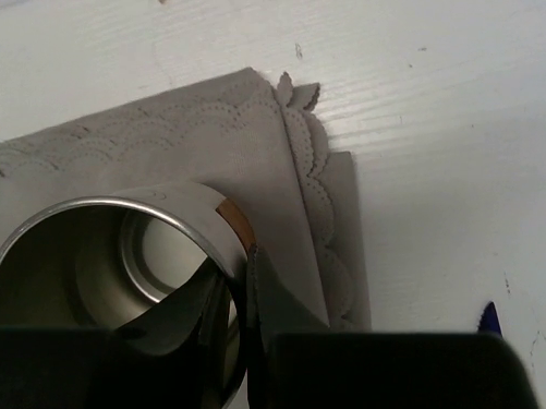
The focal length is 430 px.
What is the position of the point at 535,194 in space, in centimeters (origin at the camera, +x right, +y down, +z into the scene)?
(13.3, -0.5, 21.9)

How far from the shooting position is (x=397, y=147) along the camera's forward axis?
8.87 inches

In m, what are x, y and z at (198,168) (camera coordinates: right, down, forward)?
(-0.040, -0.019, 0.227)

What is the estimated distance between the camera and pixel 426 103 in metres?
0.222

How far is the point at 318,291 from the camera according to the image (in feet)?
0.729

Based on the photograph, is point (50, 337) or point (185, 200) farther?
point (185, 200)

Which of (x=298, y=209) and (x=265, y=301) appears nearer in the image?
(x=265, y=301)

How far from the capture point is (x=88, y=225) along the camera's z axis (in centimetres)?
15.6

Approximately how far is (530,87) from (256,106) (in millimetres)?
137

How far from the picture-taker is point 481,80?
0.714ft

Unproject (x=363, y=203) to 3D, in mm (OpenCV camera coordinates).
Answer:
(48, 0, 229)

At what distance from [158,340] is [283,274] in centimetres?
15.7

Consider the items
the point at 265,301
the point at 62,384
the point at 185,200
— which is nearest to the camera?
the point at 62,384

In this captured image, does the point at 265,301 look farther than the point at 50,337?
Yes

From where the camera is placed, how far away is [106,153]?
0.777ft

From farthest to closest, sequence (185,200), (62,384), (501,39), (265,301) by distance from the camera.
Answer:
(501,39)
(185,200)
(265,301)
(62,384)

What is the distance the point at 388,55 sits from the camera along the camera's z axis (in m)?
0.222

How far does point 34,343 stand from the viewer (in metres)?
0.032

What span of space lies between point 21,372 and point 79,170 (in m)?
0.231

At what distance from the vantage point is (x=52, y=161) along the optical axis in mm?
242

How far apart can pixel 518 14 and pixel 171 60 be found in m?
0.179

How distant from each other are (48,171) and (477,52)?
0.242 meters

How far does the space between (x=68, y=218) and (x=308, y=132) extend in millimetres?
123
